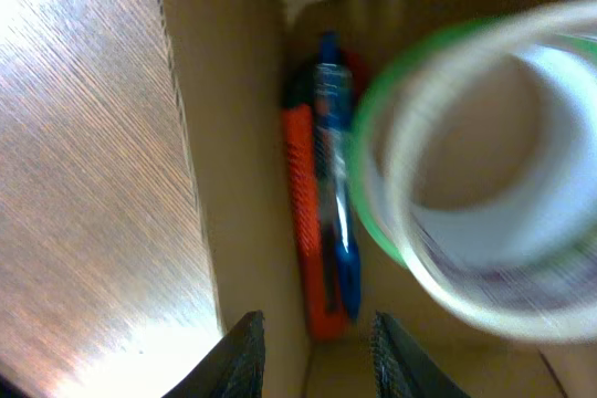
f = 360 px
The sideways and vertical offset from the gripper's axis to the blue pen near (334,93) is 6 millimetres to the right and 49 millimetres up.
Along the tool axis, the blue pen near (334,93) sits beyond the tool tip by 79 millimetres.
